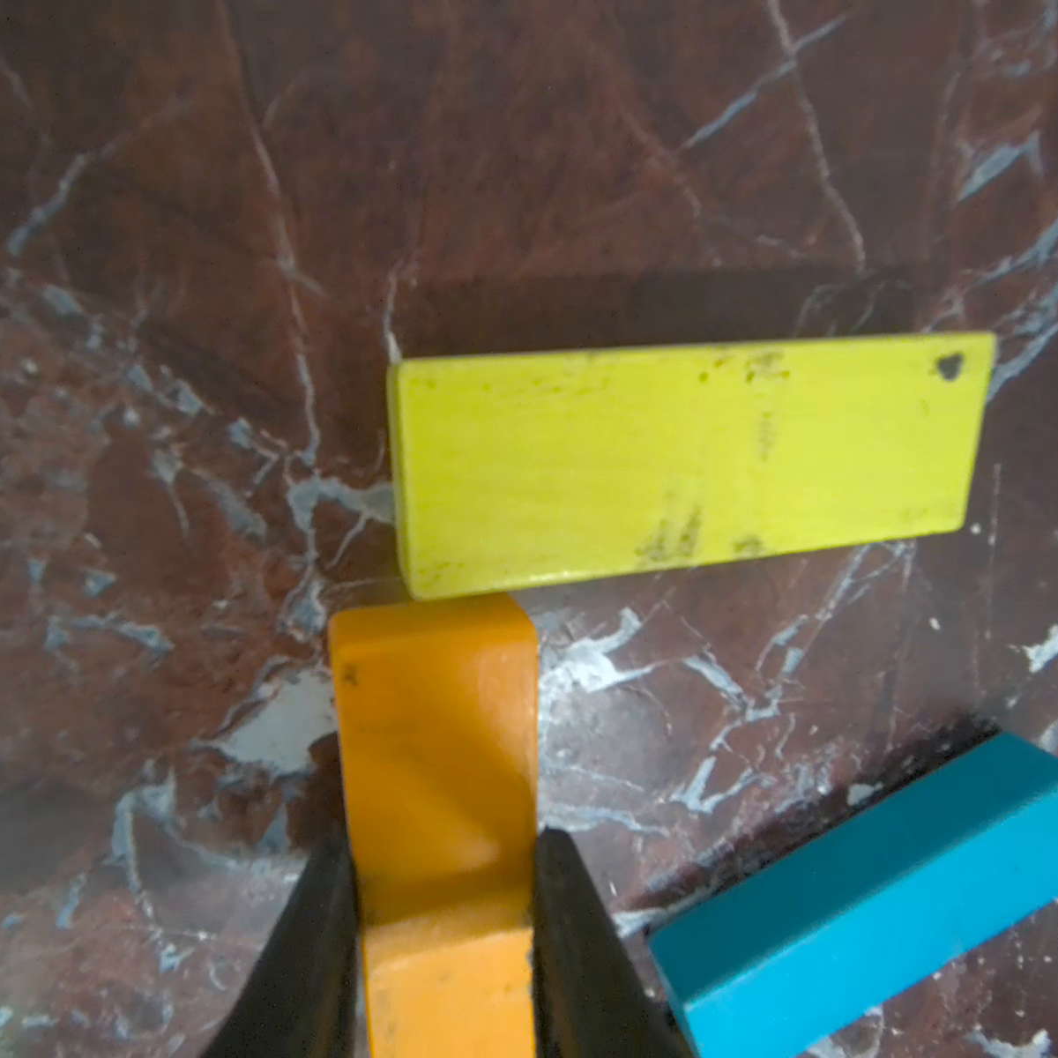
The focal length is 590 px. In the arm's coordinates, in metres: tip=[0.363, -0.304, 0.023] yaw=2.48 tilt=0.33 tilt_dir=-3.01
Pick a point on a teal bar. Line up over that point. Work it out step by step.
Teal bar: pixel (918, 879)
Going straight down, the gripper lands at: (447, 861)
Gap right in the image ~ 0.091 m
Gap up in the image ~ -0.017 m
Image right, in the arm's axes = (cos(yaw), sin(yaw)) = (cos(2.48), sin(2.48)) = (-0.789, 0.614)
Image up, in the arm's axes = (-sin(yaw), cos(yaw)) = (-0.614, -0.789)
Move = gap right * image right + gap up * image up = 0.091 * (-0.789, 0.614) + (-0.017) * (-0.614, -0.789) = (-0.061, 0.069) m
Target = tip + move = (0.363, -0.304) + (-0.061, 0.069) = (0.302, -0.235) m
Length of the move = sqrt((-0.061)**2 + 0.069**2) = 0.092 m
Lined up before moving (within 0.02 m)? 0.092 >= 0.02, so no
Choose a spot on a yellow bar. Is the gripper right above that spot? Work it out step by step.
Yellow bar: pixel (618, 460)
Going straight down, the gripper lands at: (447, 861)
Gap right in the image ~ 0.021 m
Gap up in the image ~ 0.061 m
Image right, in the arm's axes = (cos(yaw), sin(yaw)) = (cos(2.48), sin(2.48)) = (-0.789, 0.614)
Image up, in the arm's axes = (-sin(yaw), cos(yaw)) = (-0.614, -0.789)
Move = gap right * image right + gap up * image up = 0.021 * (-0.789, 0.614) + 0.061 * (-0.614, -0.789) = (-0.054, -0.035) m
Target = tip + move = (0.363, -0.304) + (-0.054, -0.035) = (0.309, -0.339) m
Length of the move = sqrt((-0.054)**2 + (-0.035)**2) = 0.064 m
Lined up (within 0.02 m)? 0.064 >= 0.02, so no
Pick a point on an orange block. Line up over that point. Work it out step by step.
Orange block: pixel (435, 666)
Going straight down, the gripper lands at: (447, 861)
Gap right in the image ~ -0.003 m
Gap up in the image ~ 0.035 m
Image right, in the arm's axes = (cos(yaw), sin(yaw)) = (cos(2.48), sin(2.48)) = (-0.789, 0.614)
Image up, in the arm's axes = (-sin(yaw), cos(yaw)) = (-0.614, -0.789)
Move = gap right * image right + gap up * image up = -0.003 * (-0.789, 0.614) + 0.035 * (-0.614, -0.789) = (-0.019, -0.029) m
Target = tip + move = (0.363, -0.304) + (-0.019, -0.029) = (0.344, -0.333) m
Length of the move = sqrt((-0.019)**2 + (-0.029)**2) = 0.035 m
Lined up before moving (within 0.02 m)? 0.035 >= 0.02, so no
